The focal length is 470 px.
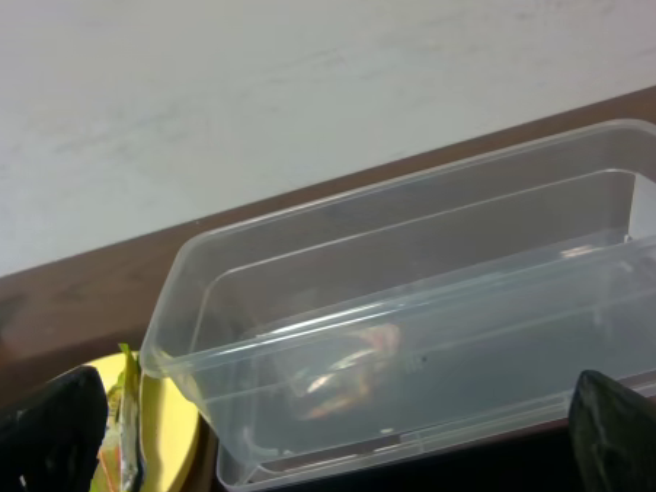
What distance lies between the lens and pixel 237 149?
591 millimetres

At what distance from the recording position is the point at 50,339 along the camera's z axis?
0.479 m

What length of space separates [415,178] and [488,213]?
6.1cm

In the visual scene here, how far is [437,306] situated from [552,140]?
168mm

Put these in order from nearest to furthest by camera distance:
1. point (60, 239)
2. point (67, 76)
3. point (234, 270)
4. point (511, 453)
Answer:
1. point (511, 453)
2. point (234, 270)
3. point (67, 76)
4. point (60, 239)

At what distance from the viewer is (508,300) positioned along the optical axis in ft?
0.734

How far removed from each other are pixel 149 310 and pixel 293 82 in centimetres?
30.5

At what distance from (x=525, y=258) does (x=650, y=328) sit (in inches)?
4.50

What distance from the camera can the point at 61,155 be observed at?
1.906ft

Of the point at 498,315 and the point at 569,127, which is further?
the point at 569,127

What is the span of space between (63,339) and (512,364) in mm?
427

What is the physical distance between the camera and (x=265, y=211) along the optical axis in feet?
1.942

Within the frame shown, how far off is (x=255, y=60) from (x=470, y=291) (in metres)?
0.428

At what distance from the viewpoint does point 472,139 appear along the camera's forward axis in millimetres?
600

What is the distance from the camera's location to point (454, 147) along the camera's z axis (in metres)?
0.594

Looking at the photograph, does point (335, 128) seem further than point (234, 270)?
Yes

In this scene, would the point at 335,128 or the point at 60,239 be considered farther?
the point at 60,239

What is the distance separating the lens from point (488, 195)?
1.083ft

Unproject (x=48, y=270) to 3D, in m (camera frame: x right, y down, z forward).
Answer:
(-0.375, 0.032, 0.632)

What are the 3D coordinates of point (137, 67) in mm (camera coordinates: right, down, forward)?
(-219, -205, 538)

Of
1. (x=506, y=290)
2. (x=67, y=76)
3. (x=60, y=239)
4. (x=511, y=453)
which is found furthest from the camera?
(x=60, y=239)

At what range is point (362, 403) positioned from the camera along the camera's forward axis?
26.0 cm

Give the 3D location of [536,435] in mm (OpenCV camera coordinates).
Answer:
(111, 101, 250)
